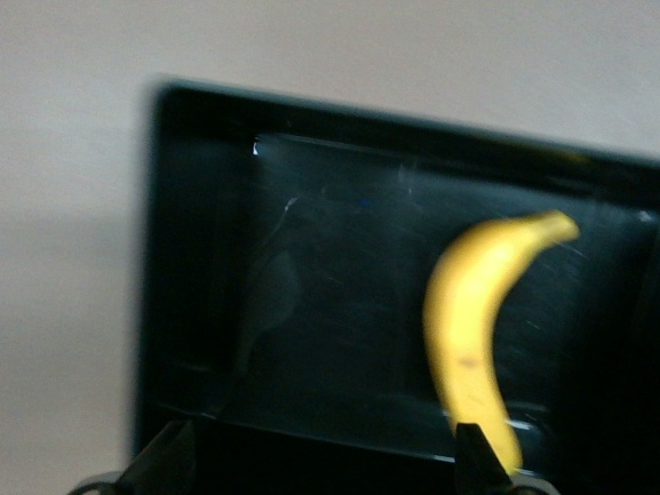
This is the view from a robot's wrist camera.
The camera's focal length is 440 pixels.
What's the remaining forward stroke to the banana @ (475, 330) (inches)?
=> Approx. 4.7 in.
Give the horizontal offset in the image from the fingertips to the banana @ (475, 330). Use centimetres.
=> About 8.8 cm right.
